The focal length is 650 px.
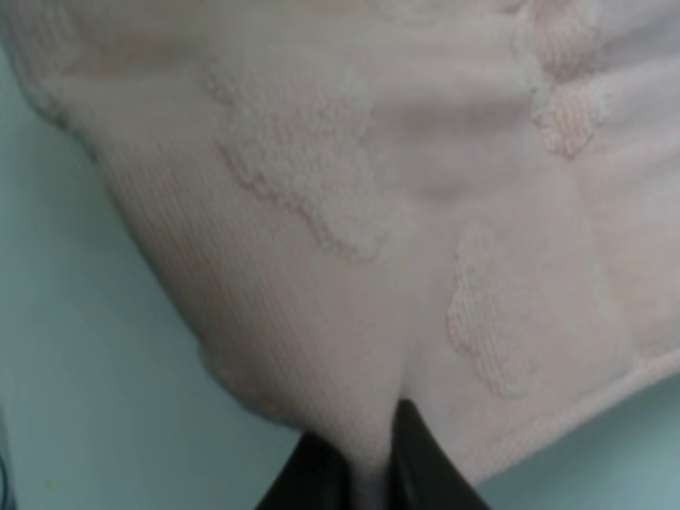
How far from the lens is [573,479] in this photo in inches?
7.37

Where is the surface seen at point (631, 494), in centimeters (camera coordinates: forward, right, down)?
(19.0, 8.4, 6.9)

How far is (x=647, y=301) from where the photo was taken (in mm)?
183

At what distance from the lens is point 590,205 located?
181mm

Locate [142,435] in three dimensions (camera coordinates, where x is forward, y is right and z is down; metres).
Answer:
(0.179, -0.055, 0.049)

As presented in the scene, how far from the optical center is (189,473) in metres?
0.180

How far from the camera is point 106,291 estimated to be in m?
0.173

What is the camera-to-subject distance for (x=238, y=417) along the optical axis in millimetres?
180

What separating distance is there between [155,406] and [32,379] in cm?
3.3

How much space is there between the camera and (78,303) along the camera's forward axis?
0.173 metres

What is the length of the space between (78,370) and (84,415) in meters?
0.013

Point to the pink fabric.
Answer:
[372, 243]

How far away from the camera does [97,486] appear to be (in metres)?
0.181

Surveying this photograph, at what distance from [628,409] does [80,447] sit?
0.506 feet
